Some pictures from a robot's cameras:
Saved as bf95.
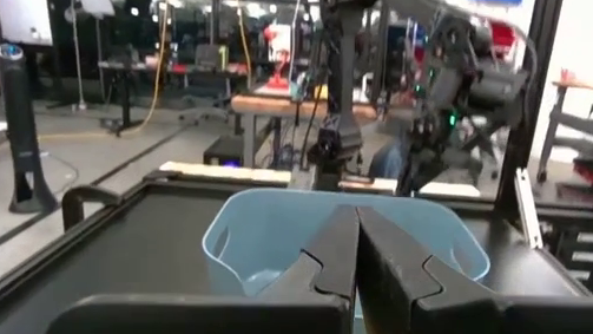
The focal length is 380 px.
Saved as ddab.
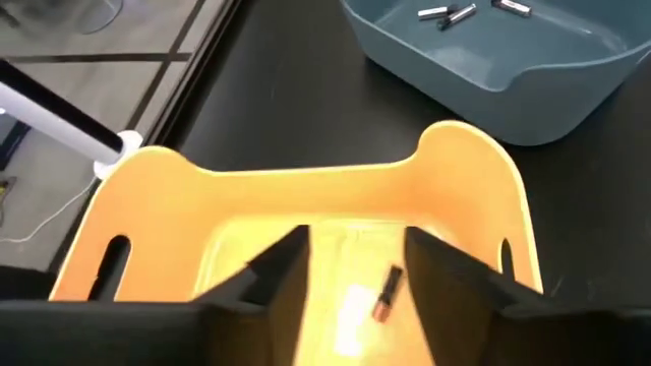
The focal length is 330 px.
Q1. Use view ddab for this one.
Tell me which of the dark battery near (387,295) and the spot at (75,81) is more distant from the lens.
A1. spot at (75,81)

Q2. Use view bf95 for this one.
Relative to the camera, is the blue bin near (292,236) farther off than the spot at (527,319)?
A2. yes

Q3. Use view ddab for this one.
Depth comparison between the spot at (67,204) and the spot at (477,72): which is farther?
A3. spot at (67,204)

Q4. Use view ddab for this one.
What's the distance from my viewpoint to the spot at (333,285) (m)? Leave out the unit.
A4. 0.272

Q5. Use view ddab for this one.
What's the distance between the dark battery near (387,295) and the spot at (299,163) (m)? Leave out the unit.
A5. 0.184

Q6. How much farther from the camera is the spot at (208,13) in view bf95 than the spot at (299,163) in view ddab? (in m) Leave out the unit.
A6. 3.934

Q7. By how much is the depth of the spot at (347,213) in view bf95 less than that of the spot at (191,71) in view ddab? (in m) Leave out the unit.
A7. 0.406

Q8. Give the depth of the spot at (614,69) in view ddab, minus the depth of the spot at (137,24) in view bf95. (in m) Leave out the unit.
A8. -4.180

